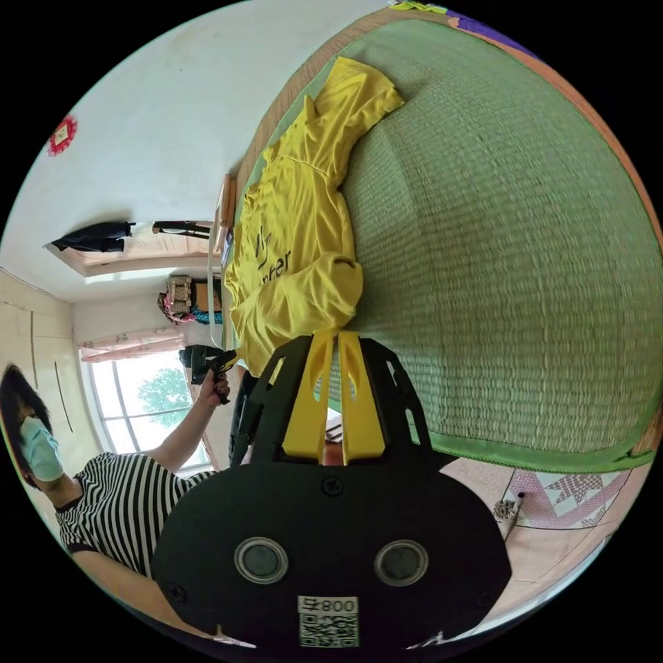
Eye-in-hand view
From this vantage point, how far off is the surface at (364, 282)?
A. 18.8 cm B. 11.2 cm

A.

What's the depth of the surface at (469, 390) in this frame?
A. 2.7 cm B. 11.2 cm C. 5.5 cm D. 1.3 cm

B.

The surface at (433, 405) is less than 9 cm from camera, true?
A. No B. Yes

A.

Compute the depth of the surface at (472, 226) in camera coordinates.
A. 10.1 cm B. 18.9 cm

A.

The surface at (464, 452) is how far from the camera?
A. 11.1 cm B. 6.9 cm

A.

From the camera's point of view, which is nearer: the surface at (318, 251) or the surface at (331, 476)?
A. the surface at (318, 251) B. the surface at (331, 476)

B.

